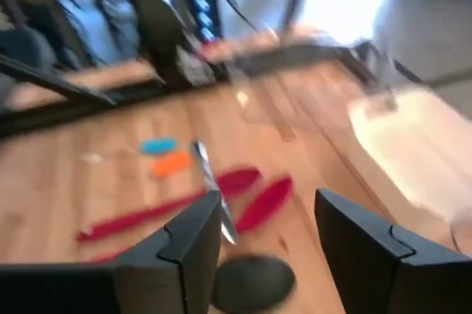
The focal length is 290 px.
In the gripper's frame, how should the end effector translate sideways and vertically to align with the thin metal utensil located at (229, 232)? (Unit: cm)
3.3 centimetres to the left, 15.8 centimetres down
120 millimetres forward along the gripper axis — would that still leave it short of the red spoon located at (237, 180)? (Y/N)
Y
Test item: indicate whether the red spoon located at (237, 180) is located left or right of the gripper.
left
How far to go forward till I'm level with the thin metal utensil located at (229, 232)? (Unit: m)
0.204 metres
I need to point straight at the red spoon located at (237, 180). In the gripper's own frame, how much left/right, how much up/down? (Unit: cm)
2.5 centimetres to the left, 12.5 centimetres down
